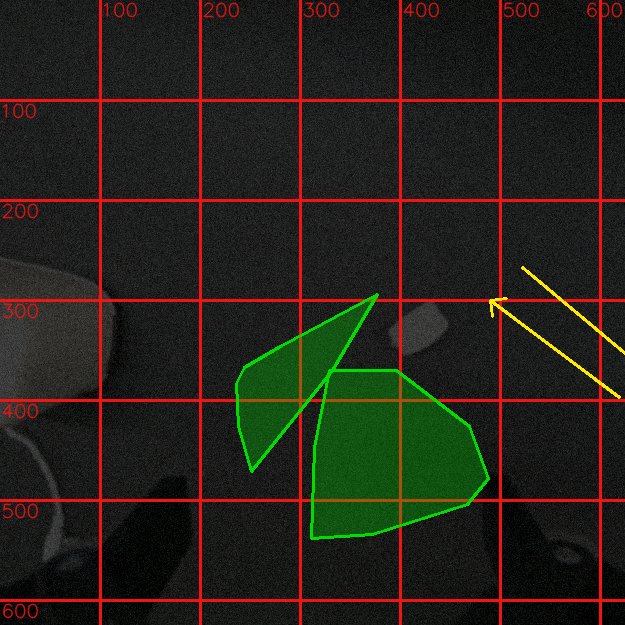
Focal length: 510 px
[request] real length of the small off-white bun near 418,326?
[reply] ~0.066 m.
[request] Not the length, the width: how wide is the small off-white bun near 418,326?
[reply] ~0.043 m.
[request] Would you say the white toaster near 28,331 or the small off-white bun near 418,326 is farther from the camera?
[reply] The small off-white bun.
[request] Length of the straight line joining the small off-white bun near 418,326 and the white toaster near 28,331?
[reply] ~0.371 m.
